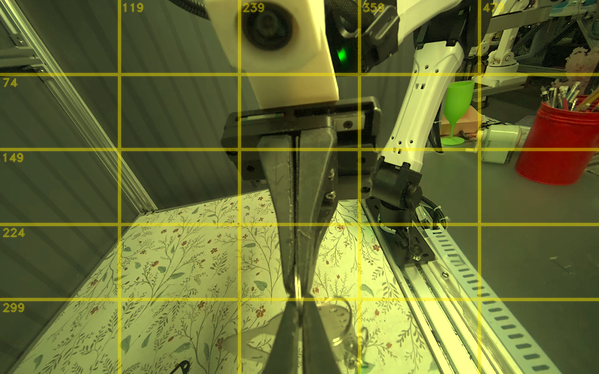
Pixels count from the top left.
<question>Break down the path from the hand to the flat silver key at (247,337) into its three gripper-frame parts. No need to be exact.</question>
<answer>Left by 8 cm / down by 28 cm / forward by 15 cm.</answer>
